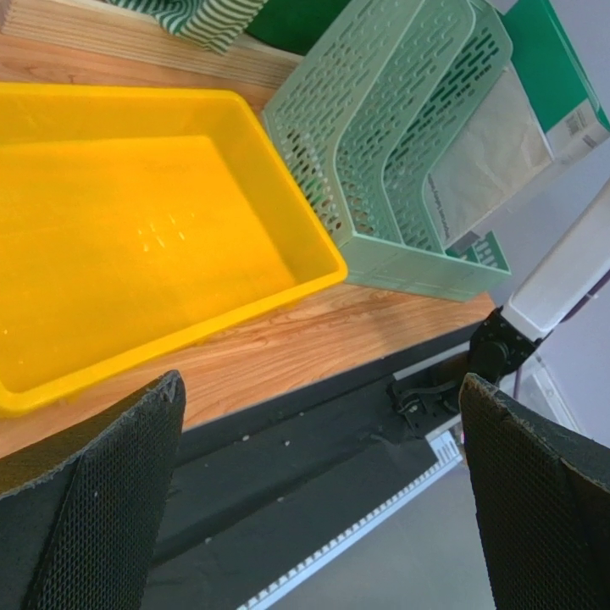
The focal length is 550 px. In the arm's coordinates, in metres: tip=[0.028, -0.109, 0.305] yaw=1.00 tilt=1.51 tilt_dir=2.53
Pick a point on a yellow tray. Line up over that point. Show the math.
Yellow tray: at (102, 223)
Where the gripper would land: (26, 558)
Gap right in the picture: about -0.022 m (as if seen from straight overhead; perspective puts the point's pixel right of the landing spot)
Gap up in the picture: about 0.279 m
Picture right, in the arm's axes = (cos(yaw), sin(yaw)) = (cos(1.00), sin(1.00)) = (0.540, 0.841)
Picture up, in the arm's axes = (-sin(yaw), cos(yaw)) = (-0.841, 0.540)
Move = gap right * picture right + gap up * picture up = -0.022 * (0.540, 0.841) + 0.279 * (-0.841, 0.540) = (-0.247, 0.132) m
New position = tip + move = (0.028, -0.109) + (-0.247, 0.132) = (-0.219, 0.023) m
Length of the move = sqrt((-0.247)^2 + 0.132^2) = 0.280 m
Lined up already (within 0.02 m)? 0.280 >= 0.02, so no
